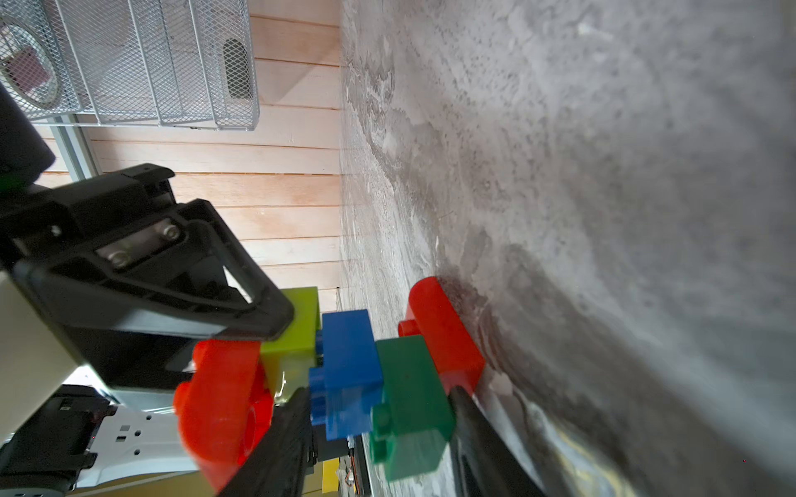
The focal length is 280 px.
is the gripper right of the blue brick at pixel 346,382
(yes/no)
Yes.
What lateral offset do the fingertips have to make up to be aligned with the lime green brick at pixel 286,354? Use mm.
Left by 35 millimetres.
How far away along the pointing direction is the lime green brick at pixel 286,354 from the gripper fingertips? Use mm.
9 millimetres.
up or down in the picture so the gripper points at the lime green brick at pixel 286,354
Up.
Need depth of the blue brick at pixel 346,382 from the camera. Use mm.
88 millimetres.
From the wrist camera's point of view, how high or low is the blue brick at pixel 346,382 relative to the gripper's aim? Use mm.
Up by 12 millimetres.
